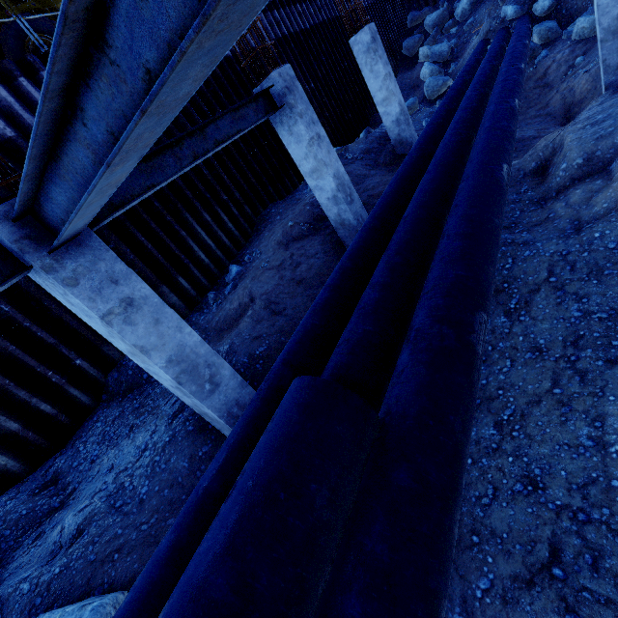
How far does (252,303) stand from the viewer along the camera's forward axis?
7.24 meters

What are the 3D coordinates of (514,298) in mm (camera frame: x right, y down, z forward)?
(3333, -165, 5020)

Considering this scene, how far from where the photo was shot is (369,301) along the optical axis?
358cm

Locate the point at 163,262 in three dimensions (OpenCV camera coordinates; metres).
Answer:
(-3.84, -1.24, 8.16)

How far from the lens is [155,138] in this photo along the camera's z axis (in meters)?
1.73

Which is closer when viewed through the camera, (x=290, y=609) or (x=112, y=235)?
(x=290, y=609)

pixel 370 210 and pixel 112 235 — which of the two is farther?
pixel 370 210

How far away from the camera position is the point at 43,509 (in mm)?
5301

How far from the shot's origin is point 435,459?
2.00 metres

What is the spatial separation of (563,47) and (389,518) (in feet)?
53.6

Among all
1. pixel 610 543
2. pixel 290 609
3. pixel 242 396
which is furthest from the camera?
pixel 242 396

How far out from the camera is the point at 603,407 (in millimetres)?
3240

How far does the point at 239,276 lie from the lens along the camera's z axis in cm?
865

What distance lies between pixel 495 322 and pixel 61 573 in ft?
23.4

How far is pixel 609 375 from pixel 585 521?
1.66 m

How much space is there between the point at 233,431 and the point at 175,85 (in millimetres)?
2948

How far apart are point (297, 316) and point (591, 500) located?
16.2ft

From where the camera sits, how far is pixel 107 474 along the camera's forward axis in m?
5.29

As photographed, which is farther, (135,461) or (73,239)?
(135,461)

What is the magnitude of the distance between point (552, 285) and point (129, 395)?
26.8 ft

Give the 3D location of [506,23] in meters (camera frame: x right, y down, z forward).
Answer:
(9.26, -13.38, 14.49)

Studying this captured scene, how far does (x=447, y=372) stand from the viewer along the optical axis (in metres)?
2.40

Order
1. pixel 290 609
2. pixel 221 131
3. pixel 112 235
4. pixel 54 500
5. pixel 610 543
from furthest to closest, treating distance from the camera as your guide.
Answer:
pixel 112 235
pixel 54 500
pixel 221 131
pixel 610 543
pixel 290 609
